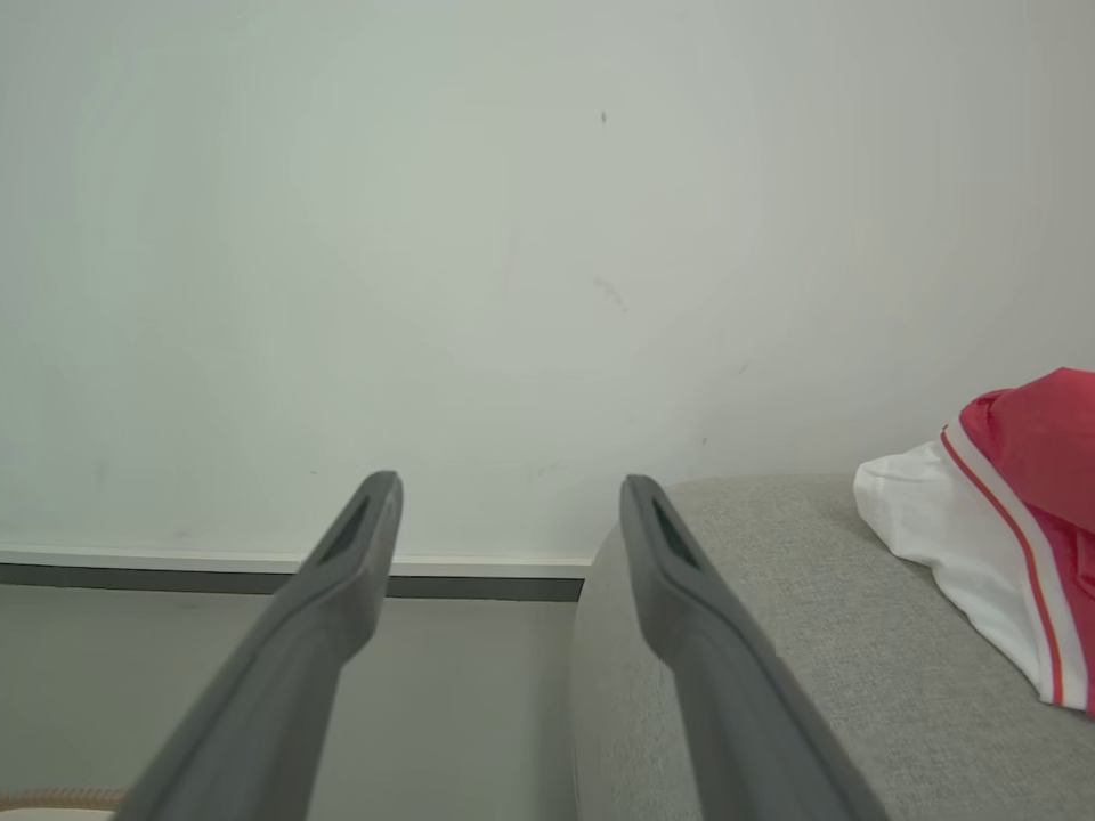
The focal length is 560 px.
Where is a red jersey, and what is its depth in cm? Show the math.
Location: (1080, 513)
Edge pixels: (1051, 374), (1051, 702)
Size in the image = 702 - 374 = 328 px
Actual size ≈ 14.2 cm
Distance from the camera = focal length × actual size / size in the image = 560 × 14.2 / 328 = 24.2 cm
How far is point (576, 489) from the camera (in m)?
0.695
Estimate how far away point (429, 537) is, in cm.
73.1
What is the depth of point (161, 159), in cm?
52.6
